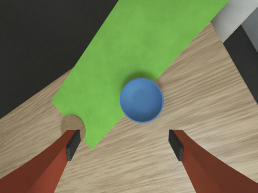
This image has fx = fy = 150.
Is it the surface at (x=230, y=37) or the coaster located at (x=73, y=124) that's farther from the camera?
The surface at (x=230, y=37)
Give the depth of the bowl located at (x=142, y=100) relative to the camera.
About 14.6 in
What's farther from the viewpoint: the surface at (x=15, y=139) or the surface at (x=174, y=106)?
The surface at (x=15, y=139)
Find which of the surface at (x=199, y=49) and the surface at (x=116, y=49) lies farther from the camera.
The surface at (x=116, y=49)
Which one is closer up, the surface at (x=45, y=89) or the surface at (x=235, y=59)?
The surface at (x=45, y=89)
